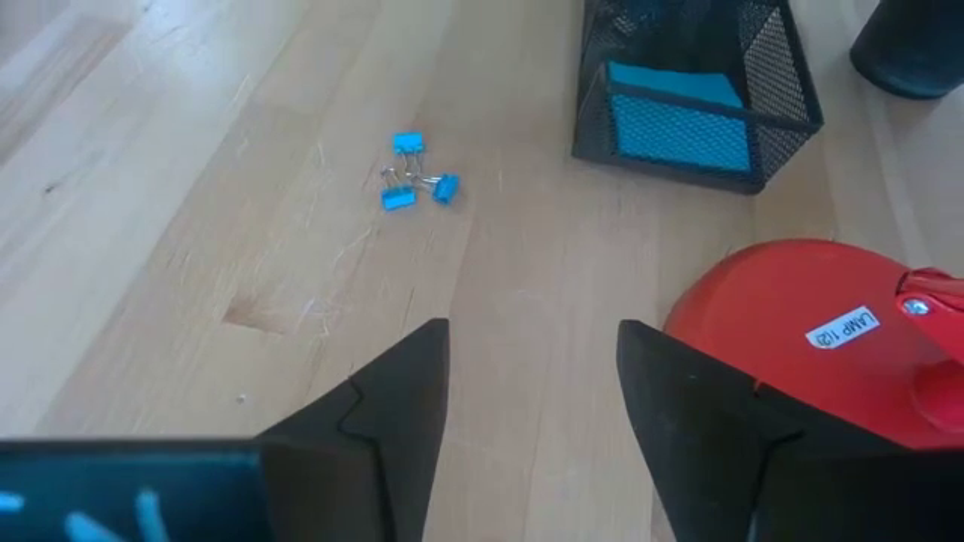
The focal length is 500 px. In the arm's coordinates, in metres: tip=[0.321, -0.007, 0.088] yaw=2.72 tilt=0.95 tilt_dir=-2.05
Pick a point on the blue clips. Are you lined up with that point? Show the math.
Blue clips: at (398, 199)
Where the gripper would land if lowered straight down: (483, 457)
Offset right in the picture ≈ -0.043 m
Offset up in the picture ≈ 0.120 m
Picture right, in the arm's axes = (cos(yaw), sin(yaw)) = (cos(2.72), sin(2.72)) = (-0.912, 0.409)
Picture up, in the arm's axes = (-sin(yaw), cos(yaw)) = (-0.409, -0.912)
Move = offset right × picture right + offset up × picture up = -0.043 × (-0.912, 0.409) + 0.120 × (-0.409, -0.912) = (-0.010, -0.127) m
New position = tip + move = (0.321, -0.007) + (-0.010, -0.127) = (0.311, -0.134) m
Distance to move = √((-0.010)² + (-0.127)²) = 0.127 m
Lined up (within 0.02 m)? 0.127 ≥ 0.02, so no
